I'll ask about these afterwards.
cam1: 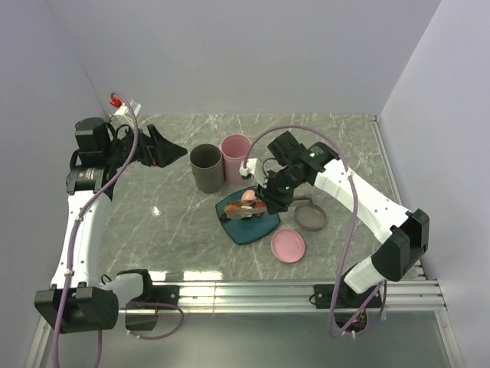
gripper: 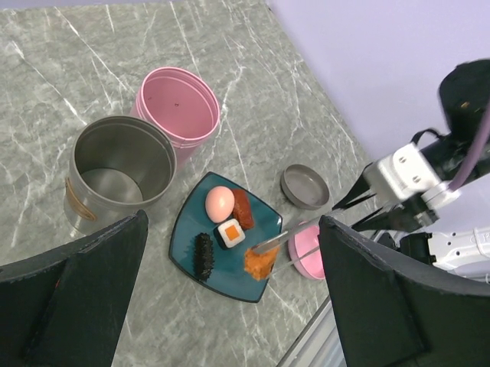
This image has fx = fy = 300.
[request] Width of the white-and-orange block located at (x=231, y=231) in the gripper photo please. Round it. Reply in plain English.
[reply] My estimate is 4 centimeters.
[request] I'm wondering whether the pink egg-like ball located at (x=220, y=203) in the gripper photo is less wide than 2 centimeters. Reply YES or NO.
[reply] NO
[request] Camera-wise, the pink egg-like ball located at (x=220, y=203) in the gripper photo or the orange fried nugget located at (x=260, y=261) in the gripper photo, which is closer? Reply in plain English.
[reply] The orange fried nugget is closest.
